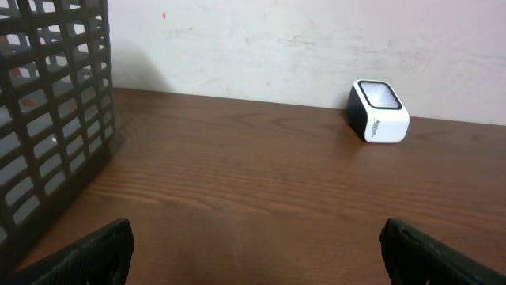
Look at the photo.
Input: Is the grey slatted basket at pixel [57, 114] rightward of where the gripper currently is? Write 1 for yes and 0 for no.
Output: 0
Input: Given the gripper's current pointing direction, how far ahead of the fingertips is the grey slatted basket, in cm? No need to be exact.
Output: 16 centimeters.
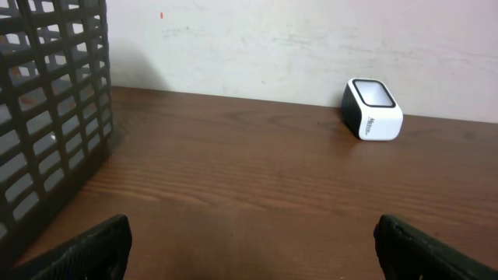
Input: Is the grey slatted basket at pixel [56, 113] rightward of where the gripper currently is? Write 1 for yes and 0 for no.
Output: 0
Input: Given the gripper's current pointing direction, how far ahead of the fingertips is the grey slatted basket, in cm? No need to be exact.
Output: 16 centimeters.
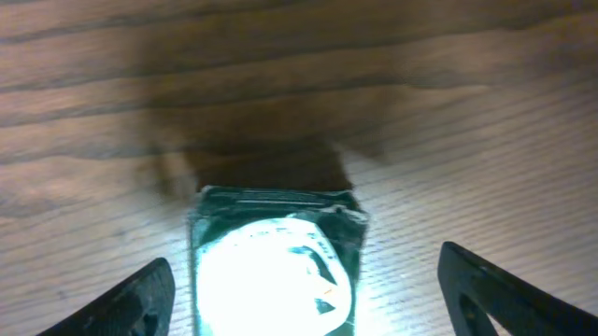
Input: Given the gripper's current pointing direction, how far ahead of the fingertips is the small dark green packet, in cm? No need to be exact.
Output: 1 centimeter.
